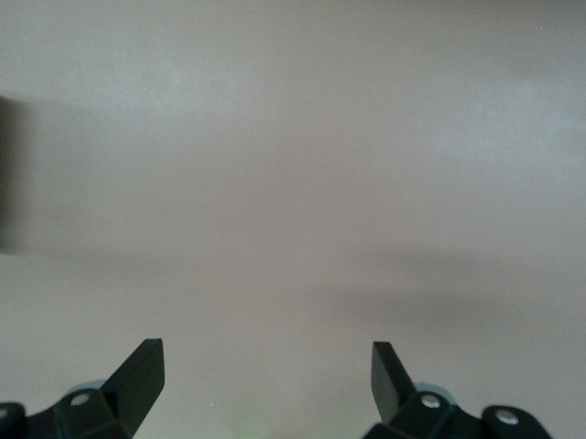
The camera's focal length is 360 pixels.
Operator: How far into the scene is the surface at (268, 380), counting from the camera? No need to be exact. Spell it out.
Robot: Six hundred thirty-four millimetres.
Operator: Give me the depth of the surface at (302, 355). No need to be exact. Spell it out.
Robot: Six hundred twenty-three millimetres.
Operator: For the surface at (294, 423) and the surface at (485, 171), which is farther from the camera?
Robot: The surface at (294, 423).
